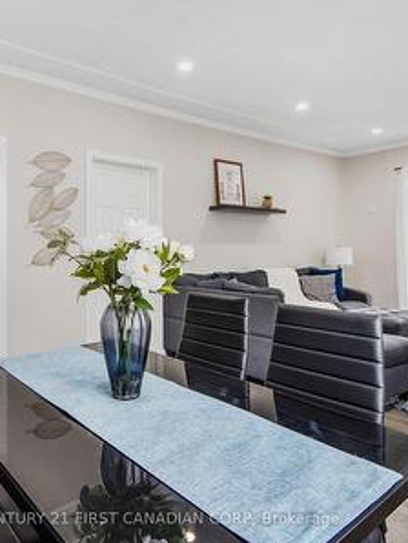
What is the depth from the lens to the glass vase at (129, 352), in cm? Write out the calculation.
Opposite edges: (125, 305), (125, 400)
Actual span across the view ≈ 28.3 cm
Apparent span = 400 - 305 = 95 px
Focal length ≈ 430 px
Distance = focal length · actual span / apparent span = 430 · 28.3 / 95 = 128.1 cm
